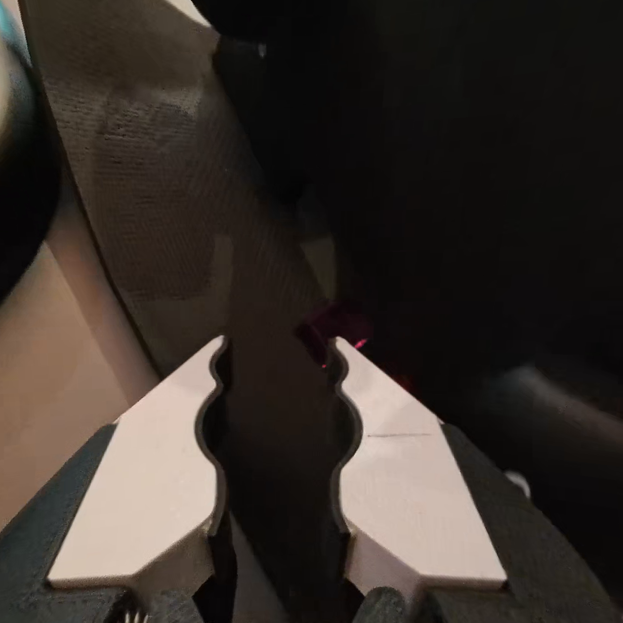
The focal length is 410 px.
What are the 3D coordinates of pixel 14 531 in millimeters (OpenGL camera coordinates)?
(-51, -38, -61)

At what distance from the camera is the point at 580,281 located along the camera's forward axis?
0.14m

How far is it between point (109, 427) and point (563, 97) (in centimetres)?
15.9

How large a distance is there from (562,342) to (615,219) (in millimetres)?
41

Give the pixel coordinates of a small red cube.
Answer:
(326, 328)

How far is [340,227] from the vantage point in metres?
0.22

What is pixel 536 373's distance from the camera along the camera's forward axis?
0.12m

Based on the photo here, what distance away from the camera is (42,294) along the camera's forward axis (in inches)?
6.37

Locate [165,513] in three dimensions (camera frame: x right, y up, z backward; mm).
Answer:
(-26, -37, -66)

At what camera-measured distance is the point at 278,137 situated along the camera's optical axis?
0.24 meters

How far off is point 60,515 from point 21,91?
170 millimetres

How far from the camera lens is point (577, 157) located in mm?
141

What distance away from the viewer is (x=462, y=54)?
6.37 inches

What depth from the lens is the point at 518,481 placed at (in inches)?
4.59
